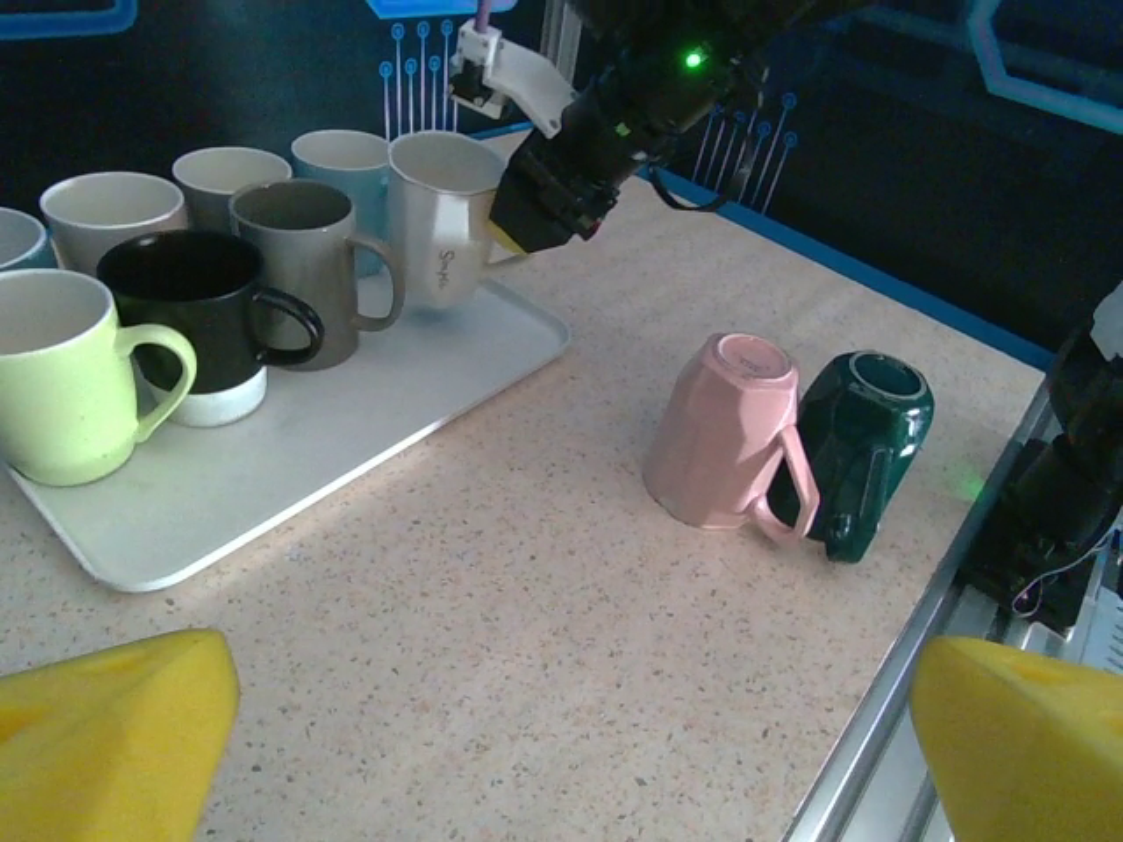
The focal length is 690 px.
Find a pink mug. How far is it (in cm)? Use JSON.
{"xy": [720, 430], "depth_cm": 40.3}
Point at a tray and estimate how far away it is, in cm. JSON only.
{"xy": [209, 509], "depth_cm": 39.7}
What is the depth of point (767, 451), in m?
0.40
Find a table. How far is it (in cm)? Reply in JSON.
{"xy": [527, 665], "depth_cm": 35.8}
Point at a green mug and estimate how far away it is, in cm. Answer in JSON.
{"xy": [860, 448], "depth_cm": 40.8}
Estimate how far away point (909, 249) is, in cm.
77.4
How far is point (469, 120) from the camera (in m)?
0.93
